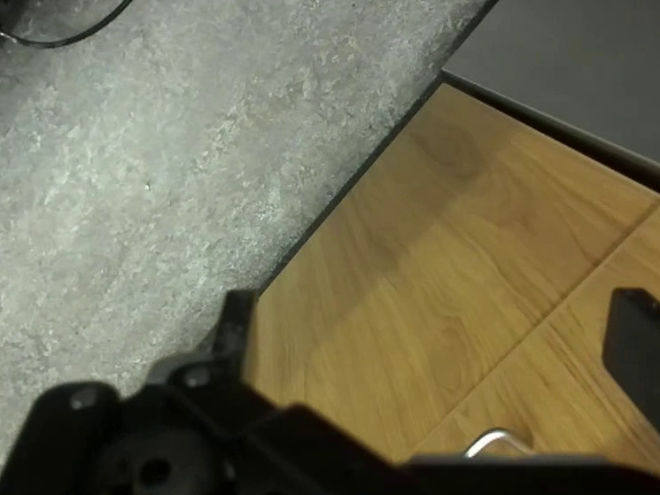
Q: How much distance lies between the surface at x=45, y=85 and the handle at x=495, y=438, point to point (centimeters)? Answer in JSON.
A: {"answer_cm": 92.6}
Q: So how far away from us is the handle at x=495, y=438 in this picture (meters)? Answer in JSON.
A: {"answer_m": 0.426}
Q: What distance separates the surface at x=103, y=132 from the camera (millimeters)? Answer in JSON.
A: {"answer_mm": 1077}
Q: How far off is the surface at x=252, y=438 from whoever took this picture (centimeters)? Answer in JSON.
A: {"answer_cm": 9.2}
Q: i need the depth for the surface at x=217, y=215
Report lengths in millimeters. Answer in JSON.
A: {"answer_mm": 1148}
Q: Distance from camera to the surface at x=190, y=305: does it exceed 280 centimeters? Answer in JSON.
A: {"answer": false}
